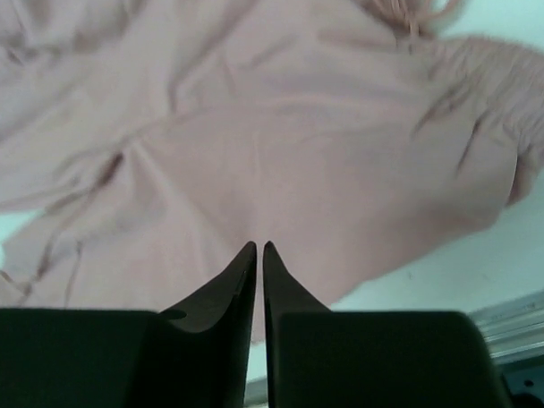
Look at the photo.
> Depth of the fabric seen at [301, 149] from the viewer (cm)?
28.4 centimeters
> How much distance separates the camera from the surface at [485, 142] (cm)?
23.9 centimeters
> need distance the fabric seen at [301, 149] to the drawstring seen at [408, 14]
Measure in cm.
11.8 centimeters
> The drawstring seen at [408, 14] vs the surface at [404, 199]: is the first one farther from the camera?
No
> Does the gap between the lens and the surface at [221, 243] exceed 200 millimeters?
Yes
